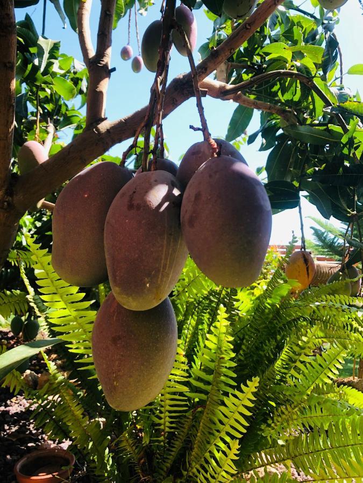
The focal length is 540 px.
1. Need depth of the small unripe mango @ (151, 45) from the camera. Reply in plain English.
Estimated at 34.1 in.
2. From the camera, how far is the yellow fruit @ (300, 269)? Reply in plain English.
About 53.0 in.
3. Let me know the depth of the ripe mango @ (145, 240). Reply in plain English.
20.6 in, roughly.
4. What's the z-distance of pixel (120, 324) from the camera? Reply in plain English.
22.1 in or so.
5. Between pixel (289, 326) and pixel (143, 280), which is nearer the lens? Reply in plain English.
It's pixel (143, 280).
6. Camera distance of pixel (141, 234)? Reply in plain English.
Its depth is about 20.7 in.
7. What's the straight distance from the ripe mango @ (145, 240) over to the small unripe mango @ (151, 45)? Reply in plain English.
18.4 in
